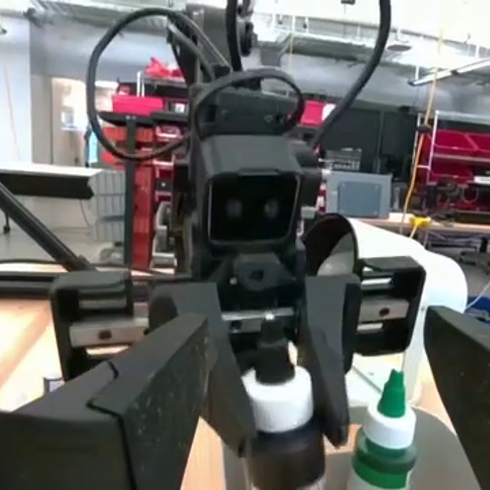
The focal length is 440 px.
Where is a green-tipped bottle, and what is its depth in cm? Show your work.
Location: (385, 455)
Endpoints: (361, 428), (413, 437)
Span in pixels = sqrt((413 - 361)^2 + (437 - 428)^2) = 53 px
True span ≈ 2.8 cm
Distance = focal length * true span / span in pixels = 440 * 2.8 / 53 = 23.2 cm
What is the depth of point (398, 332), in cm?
24.3
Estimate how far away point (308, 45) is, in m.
4.711
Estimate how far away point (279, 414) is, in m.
0.159
